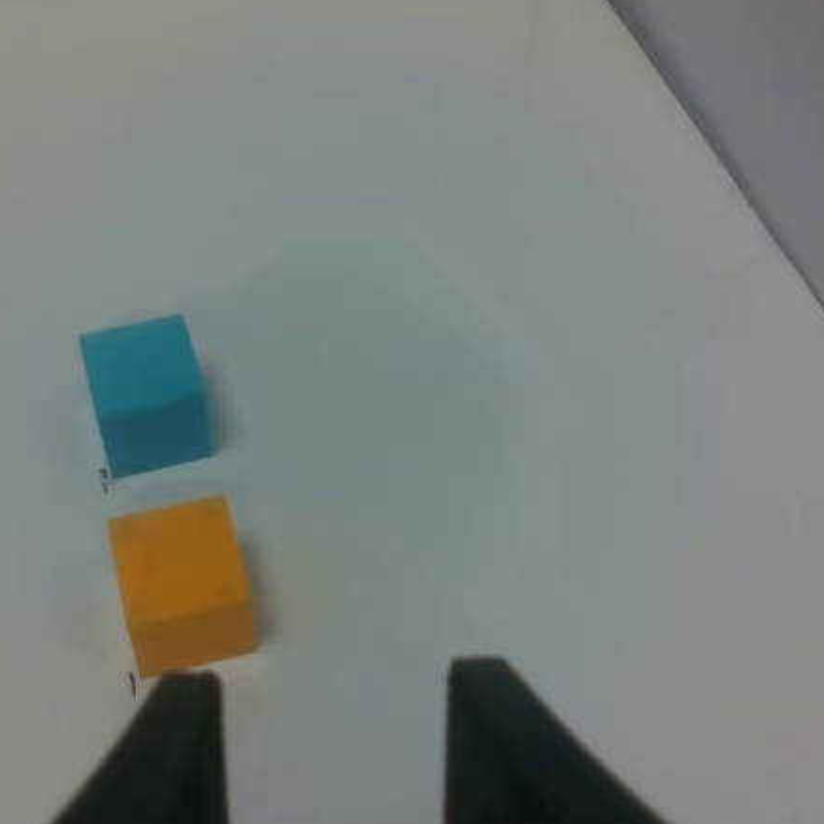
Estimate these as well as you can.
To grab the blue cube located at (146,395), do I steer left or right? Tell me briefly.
Left, I think.

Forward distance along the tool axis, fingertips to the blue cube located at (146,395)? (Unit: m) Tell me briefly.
The blue cube located at (146,395): 0.292m.

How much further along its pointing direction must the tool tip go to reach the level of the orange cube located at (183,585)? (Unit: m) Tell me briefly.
Around 0.223m forward.

